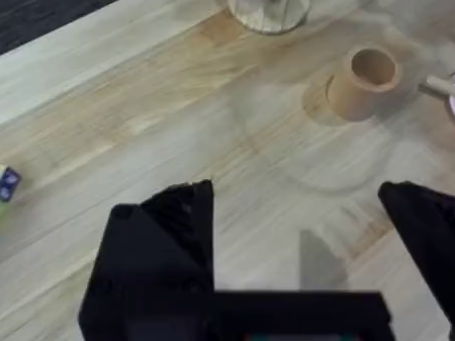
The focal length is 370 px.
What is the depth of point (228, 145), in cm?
39.2
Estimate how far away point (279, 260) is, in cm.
34.6
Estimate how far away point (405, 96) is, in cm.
42.1
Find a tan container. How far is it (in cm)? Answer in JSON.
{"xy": [368, 77], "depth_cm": 39.2}
